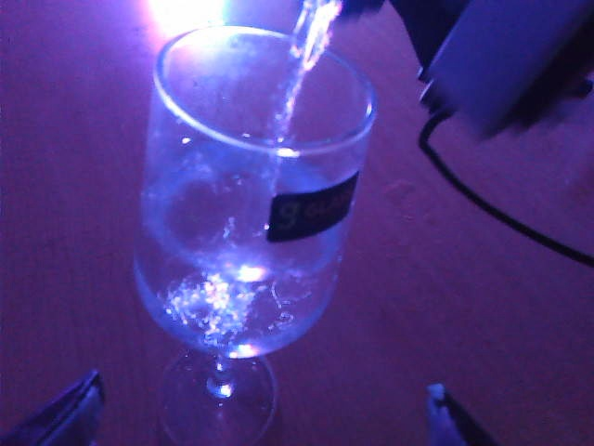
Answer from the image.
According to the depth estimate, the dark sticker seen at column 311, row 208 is 10 cm from the camera.
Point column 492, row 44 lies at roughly 9 cm from the camera.
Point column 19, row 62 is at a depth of 45 cm.
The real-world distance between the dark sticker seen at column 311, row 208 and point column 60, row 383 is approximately 24 cm.
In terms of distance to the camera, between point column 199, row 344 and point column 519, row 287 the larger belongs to point column 519, row 287.
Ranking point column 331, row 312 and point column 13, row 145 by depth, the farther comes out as point column 13, row 145.
